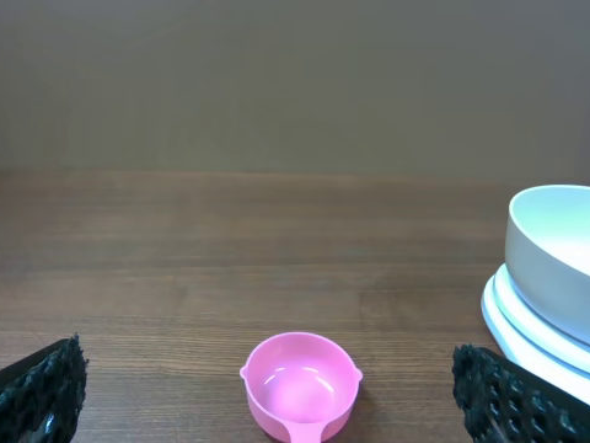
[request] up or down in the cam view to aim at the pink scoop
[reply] down
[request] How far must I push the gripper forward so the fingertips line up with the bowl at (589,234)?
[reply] 246 mm
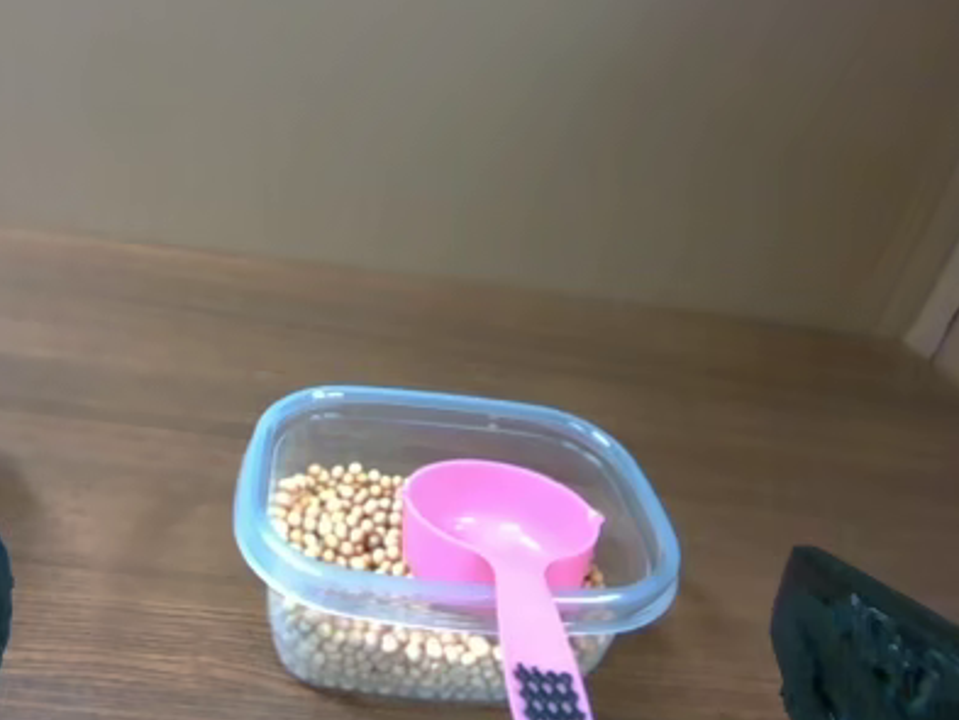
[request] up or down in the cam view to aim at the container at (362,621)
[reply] down
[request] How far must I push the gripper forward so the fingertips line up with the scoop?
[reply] 188 mm
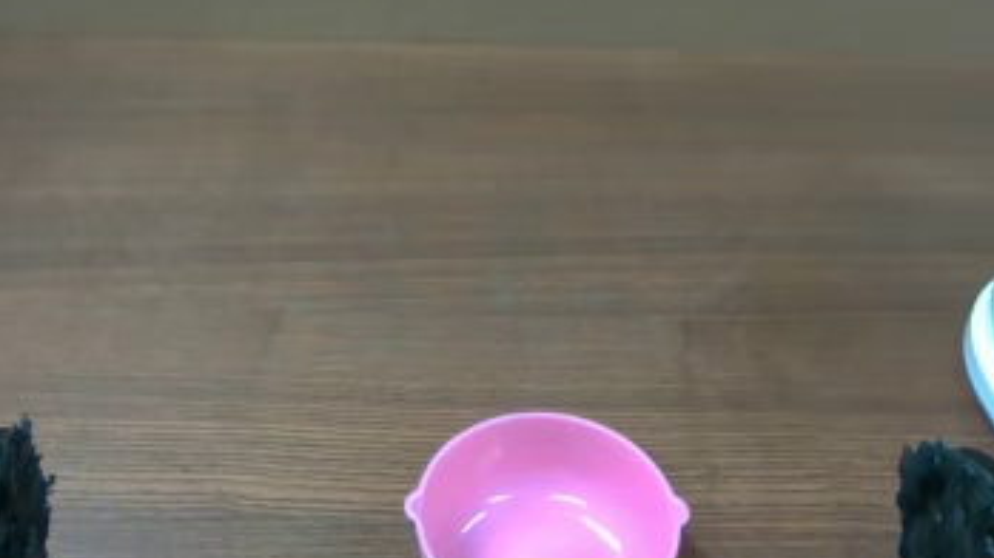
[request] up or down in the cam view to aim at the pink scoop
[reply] down
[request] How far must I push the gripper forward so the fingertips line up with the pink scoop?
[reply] 140 mm
